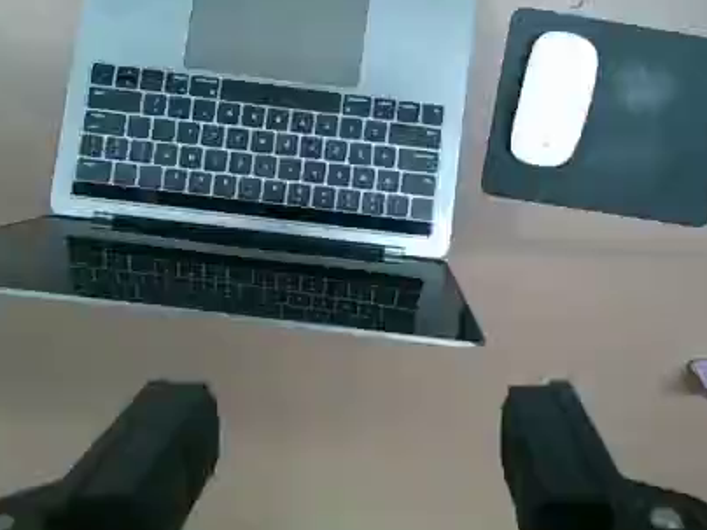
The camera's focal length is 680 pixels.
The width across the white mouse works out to 2 in.
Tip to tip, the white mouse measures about 4 in.
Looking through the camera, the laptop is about 20 in away.
